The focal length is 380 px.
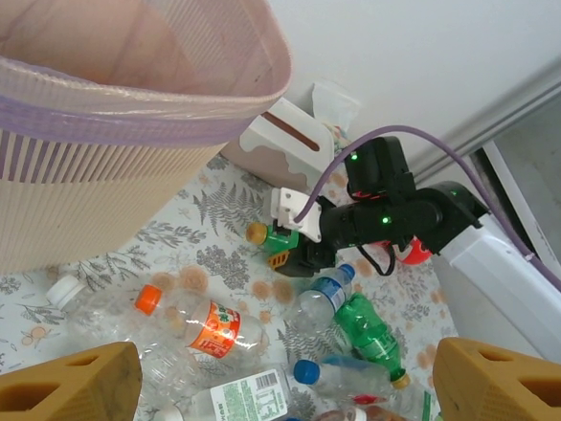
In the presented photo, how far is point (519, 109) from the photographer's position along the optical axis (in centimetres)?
86.1

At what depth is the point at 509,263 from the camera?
0.37 metres

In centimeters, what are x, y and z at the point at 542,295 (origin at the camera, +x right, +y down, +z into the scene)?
(25.2, 8.2, 35.9)

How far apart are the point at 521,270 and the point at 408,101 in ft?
1.82

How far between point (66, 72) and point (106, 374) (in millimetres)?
439

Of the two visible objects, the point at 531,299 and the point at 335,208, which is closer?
the point at 531,299

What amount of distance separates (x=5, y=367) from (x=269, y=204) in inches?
12.34

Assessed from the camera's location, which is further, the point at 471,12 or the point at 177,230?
the point at 471,12

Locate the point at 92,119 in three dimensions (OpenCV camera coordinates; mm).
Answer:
(-94, -46, 188)

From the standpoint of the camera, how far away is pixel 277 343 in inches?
20.66

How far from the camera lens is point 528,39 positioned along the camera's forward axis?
74.2 centimetres

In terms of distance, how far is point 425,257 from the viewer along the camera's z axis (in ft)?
2.50

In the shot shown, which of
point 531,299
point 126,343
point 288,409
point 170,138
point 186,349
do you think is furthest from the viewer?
point 288,409

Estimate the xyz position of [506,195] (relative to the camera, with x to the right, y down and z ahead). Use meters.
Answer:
(0.542, -0.036, 0.899)

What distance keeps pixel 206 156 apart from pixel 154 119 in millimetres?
91

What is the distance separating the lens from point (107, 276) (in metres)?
0.43

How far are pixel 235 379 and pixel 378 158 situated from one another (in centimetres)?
30.7

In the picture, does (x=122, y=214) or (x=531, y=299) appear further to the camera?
(x=531, y=299)

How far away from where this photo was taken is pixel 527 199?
0.86 m

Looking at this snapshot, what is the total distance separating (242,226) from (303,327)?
0.18 meters

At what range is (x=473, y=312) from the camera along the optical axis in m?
0.92

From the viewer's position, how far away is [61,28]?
1.226 ft

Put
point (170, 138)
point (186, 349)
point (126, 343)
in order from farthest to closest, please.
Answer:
point (186, 349) → point (170, 138) → point (126, 343)
